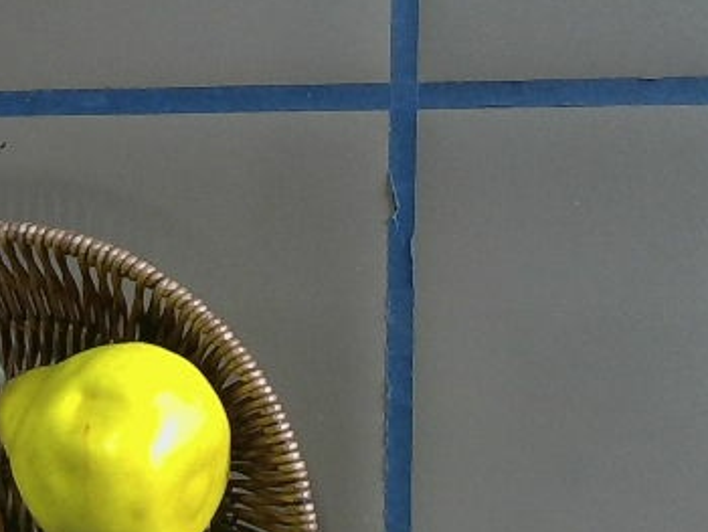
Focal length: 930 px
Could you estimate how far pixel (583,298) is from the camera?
34.4 cm
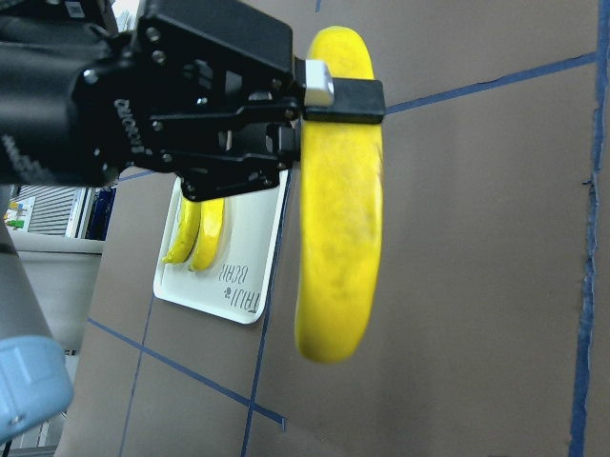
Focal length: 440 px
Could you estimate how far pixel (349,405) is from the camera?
48.7 cm
